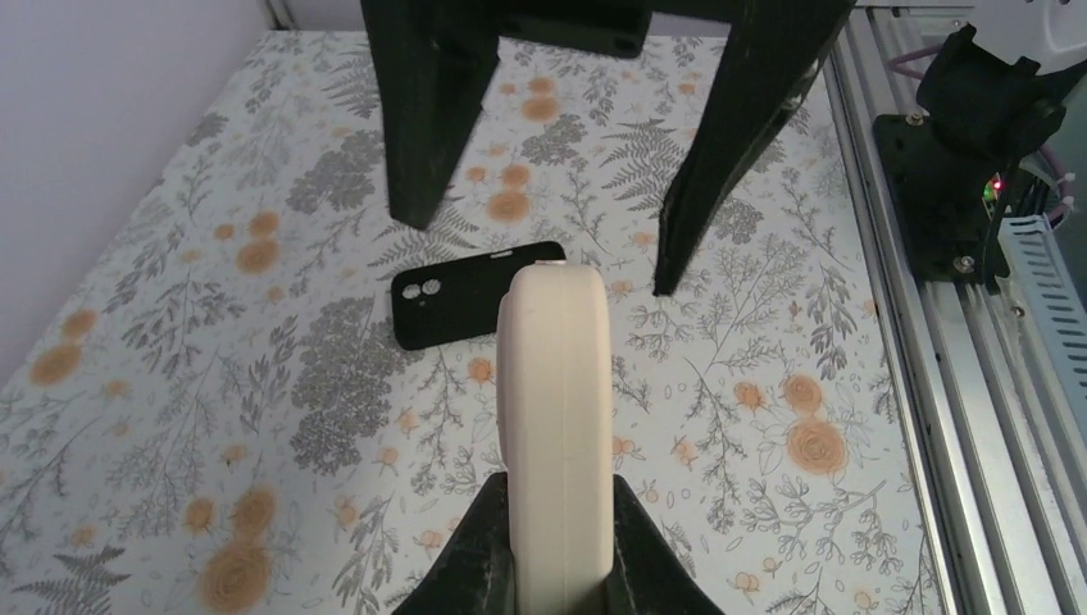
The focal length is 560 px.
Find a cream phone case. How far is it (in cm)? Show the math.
Location: (553, 314)
Edges: (500, 440), (611, 438)
Size in the image = √((611 - 500)² + (440 - 438)²) = 111 px
Actual size ≈ 1.3 cm
Distance = focal length · actual size / size in the image = 560 · 1.3 / 111 = 6.6 cm
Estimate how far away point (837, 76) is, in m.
0.61
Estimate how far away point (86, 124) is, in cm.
51.3
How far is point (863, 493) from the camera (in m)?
0.37
